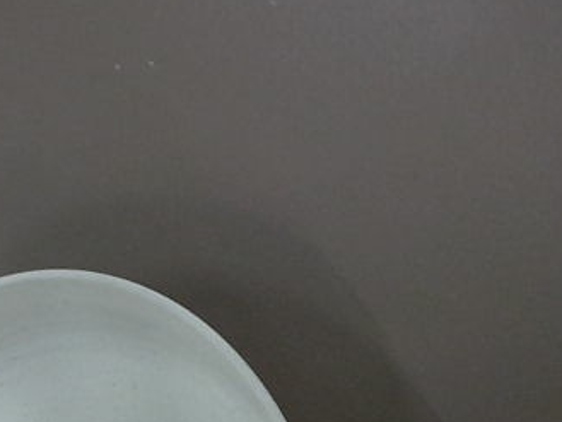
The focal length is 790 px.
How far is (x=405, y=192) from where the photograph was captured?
0.259 m

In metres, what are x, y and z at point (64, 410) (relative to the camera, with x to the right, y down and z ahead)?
(-0.075, 0.069, 0.277)

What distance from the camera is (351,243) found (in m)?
0.261

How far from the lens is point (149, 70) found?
300mm

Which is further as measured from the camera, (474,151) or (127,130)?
(127,130)

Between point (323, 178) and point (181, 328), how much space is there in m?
0.069

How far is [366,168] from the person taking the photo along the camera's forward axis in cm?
26.5

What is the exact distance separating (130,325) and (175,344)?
0.060ft

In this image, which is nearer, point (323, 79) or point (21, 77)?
point (323, 79)

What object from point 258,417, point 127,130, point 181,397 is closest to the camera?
point 258,417

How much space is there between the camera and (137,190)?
291 millimetres

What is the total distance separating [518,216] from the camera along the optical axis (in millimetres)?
246

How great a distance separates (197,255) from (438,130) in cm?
9.3

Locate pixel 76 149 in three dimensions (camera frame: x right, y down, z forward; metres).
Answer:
(-0.079, -0.024, 0.303)

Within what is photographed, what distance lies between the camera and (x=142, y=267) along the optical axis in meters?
0.283

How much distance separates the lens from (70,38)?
31.4 cm

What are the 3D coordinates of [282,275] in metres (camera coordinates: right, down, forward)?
(0.001, 0.022, 0.266)

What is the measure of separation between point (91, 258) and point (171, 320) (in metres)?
0.056

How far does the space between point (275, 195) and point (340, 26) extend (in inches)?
2.55

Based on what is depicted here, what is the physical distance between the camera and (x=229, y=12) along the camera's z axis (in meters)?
0.294

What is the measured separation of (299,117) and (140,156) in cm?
6.2

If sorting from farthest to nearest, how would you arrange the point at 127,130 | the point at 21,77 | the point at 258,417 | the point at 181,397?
the point at 21,77 > the point at 127,130 > the point at 181,397 > the point at 258,417

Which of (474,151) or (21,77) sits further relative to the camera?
(21,77)
